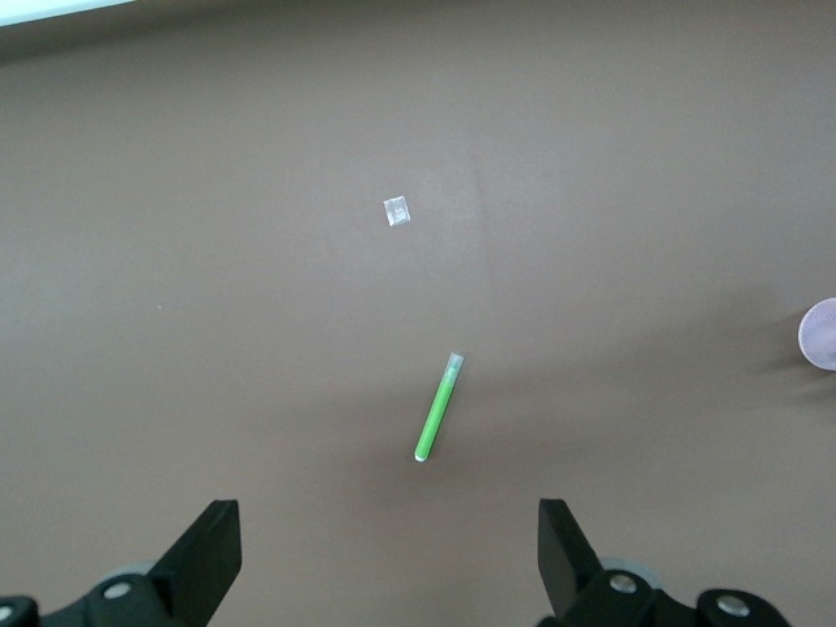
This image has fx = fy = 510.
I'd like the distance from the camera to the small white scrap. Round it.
About 55 centimetres.
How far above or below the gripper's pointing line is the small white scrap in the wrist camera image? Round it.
Just 15 centimetres up.
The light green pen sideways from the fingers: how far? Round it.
Should be 3 centimetres to the right.
